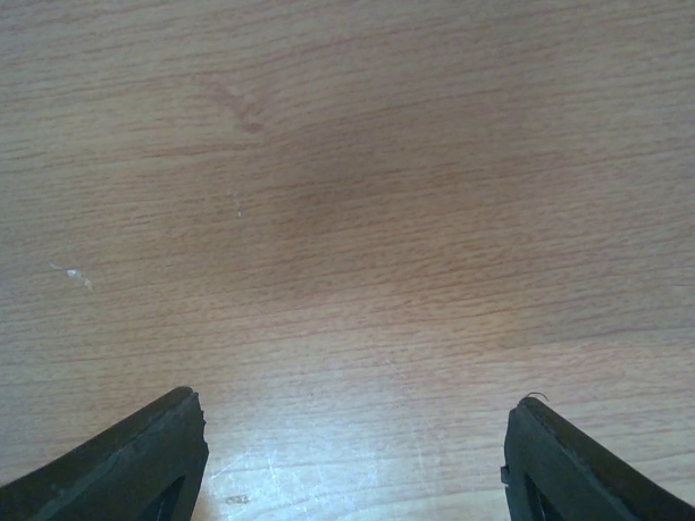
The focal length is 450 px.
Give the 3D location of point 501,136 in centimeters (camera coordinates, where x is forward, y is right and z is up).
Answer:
(10.6, 3.7, 3.0)

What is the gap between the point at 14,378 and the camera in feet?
0.455

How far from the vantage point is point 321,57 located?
0.109 metres

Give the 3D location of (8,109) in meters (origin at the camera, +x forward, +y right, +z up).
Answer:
(0.124, -0.094, 0.042)

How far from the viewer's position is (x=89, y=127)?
0.397ft

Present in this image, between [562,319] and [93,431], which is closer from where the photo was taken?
[562,319]

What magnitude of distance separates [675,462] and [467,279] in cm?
7.2

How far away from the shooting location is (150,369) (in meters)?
0.131

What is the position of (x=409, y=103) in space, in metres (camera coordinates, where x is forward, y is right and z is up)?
(0.107, 0.015, 0.038)

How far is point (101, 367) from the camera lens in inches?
5.24

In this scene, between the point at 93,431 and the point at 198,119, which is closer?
the point at 198,119

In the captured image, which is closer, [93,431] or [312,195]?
[312,195]

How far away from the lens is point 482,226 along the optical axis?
0.110 m

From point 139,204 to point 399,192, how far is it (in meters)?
0.071

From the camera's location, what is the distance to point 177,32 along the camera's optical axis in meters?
0.113

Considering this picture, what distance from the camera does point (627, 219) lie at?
104 mm

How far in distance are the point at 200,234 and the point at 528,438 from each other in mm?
93

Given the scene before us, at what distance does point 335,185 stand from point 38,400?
115 mm

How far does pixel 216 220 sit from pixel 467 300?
6.9 centimetres

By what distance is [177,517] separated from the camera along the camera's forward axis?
8.1 centimetres

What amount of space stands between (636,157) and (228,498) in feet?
0.476
